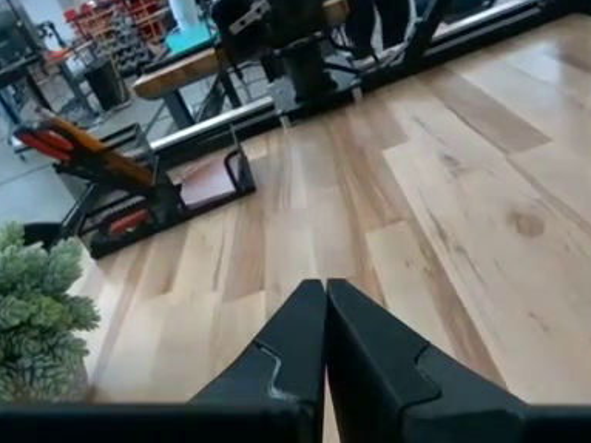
So how far is pixel (264, 229) from pixel (494, 164)?
[A] 88.1 centimetres
[B] 43.5 centimetres
[C] 21.4 centimetres
[D] 178.5 centimetres
[C]
closer to camera: pixel (520, 227) or pixel (494, 164)?
[A] pixel (520, 227)
[B] pixel (494, 164)
[A]
Which is farther out, pixel (301, 118) or pixel (557, 297)?
[A] pixel (557, 297)
[B] pixel (301, 118)
[B]
How far into the scene is pixel (187, 351), counting from the camera?
[A] 36.9 centimetres
[B] 19.8 centimetres
[A]
Looking at this photo, what's the depth of pixel (198, 266)?
[A] 28.0 centimetres
[B] 46.9 centimetres
[B]
Report the depth value at pixel (264, 229).
[A] 23.2 centimetres
[B] 48.3 centimetres
[B]
